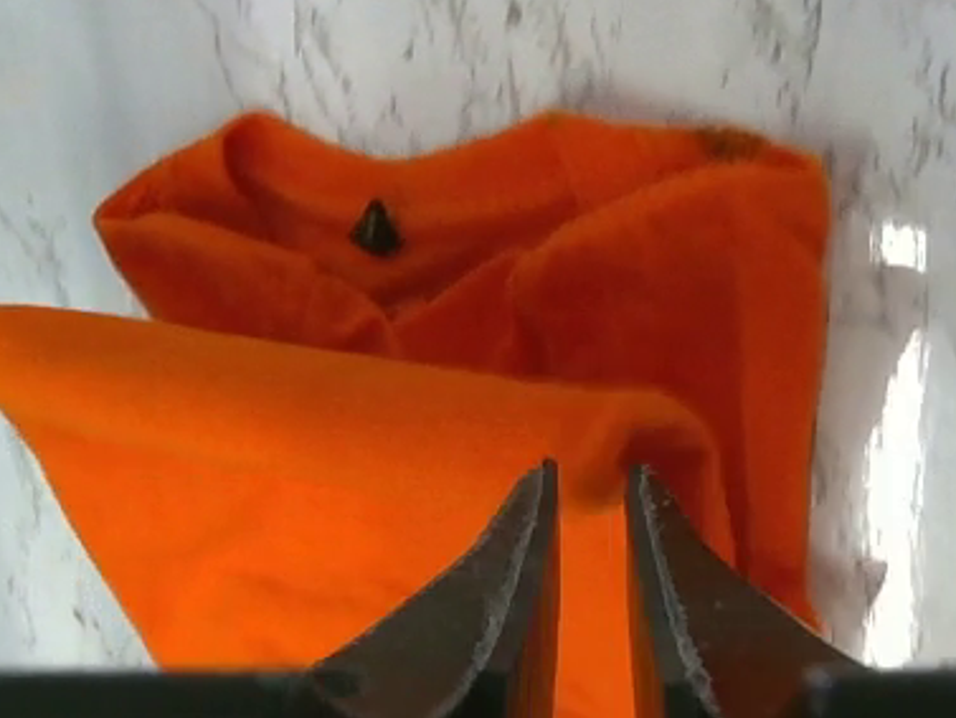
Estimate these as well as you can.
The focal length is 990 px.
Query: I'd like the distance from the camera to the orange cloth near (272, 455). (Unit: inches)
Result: Approx. 8.6 inches
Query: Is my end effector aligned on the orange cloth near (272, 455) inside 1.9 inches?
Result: No
